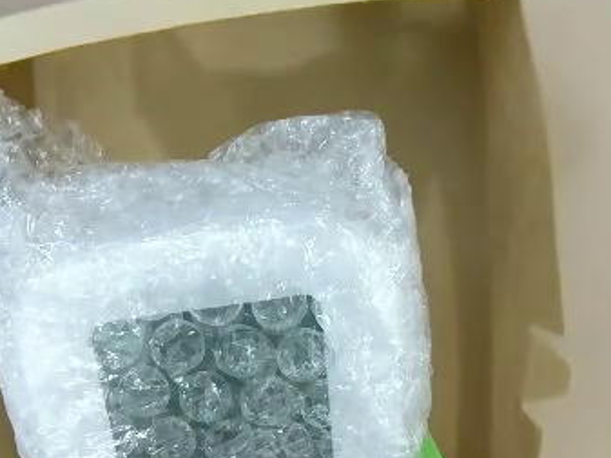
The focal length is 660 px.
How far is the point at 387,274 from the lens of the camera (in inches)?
4.50

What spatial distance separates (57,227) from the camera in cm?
10.7

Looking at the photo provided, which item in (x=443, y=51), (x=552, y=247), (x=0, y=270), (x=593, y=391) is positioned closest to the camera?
(x=0, y=270)

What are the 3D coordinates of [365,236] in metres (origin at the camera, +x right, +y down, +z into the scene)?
(0.010, 0.001, 0.113)

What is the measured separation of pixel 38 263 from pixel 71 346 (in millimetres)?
15

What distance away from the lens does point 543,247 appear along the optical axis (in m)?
0.180

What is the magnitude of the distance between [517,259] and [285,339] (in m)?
0.116

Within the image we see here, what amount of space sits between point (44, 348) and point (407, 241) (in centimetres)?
6.8

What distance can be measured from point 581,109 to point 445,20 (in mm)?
63

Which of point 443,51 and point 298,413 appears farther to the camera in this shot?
point 443,51

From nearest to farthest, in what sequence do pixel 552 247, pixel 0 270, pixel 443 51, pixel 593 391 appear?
pixel 0 270 < pixel 552 247 < pixel 443 51 < pixel 593 391

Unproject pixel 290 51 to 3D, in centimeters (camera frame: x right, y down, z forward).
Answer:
(-0.5, -6.9, 24.8)

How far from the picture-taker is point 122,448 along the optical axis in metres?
0.111

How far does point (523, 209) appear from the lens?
0.192 meters

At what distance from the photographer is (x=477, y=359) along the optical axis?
0.267m

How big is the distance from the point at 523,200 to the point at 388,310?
3.64 inches

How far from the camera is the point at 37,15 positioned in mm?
167

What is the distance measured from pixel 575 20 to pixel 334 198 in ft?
0.561

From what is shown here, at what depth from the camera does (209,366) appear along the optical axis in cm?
11.2

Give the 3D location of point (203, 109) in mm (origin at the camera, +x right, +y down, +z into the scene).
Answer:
(-40, -48, 257)

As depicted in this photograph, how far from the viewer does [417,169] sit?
254 millimetres

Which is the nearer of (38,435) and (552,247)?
(38,435)

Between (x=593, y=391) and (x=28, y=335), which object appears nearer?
(x=28, y=335)
